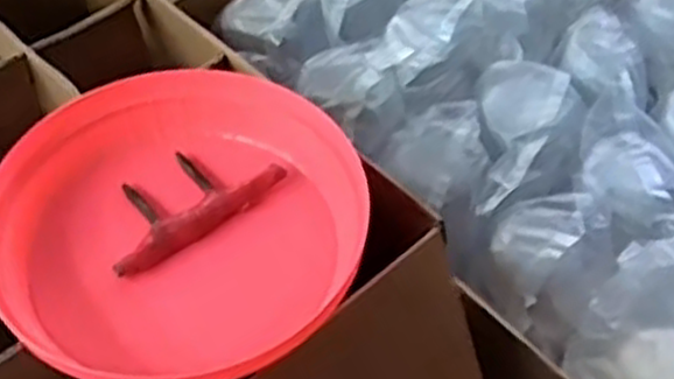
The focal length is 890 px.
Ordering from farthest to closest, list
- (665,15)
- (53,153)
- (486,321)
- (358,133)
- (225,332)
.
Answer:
(665,15)
(358,133)
(486,321)
(53,153)
(225,332)

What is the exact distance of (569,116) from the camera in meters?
0.86

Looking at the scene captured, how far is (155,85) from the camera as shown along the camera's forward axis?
63.2cm

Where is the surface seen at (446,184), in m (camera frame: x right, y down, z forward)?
(0.096, -0.004, 0.790)

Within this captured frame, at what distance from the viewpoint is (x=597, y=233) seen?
0.77 metres

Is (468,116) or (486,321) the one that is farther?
(468,116)

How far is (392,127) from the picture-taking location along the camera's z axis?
85.6cm

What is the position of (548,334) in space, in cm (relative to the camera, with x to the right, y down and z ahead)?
(17.9, 12.2, 76.0)

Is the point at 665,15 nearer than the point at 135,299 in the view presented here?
No

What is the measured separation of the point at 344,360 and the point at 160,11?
337 mm

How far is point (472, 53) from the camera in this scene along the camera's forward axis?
0.94m

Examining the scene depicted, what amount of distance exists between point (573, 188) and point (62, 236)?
0.45m

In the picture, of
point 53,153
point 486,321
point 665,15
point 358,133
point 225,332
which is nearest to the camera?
point 225,332

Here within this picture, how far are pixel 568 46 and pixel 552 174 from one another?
188 millimetres

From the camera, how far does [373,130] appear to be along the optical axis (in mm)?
830

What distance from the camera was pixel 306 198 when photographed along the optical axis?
1.973 ft

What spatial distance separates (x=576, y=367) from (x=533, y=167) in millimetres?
182

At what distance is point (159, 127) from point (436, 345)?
0.24m

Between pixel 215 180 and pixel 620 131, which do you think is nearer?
pixel 215 180

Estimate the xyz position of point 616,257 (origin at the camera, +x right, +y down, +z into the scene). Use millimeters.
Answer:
(249, 60, 799)

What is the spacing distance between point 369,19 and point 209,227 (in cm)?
46.1

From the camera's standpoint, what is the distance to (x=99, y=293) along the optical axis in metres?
0.55

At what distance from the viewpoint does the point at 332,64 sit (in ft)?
2.94
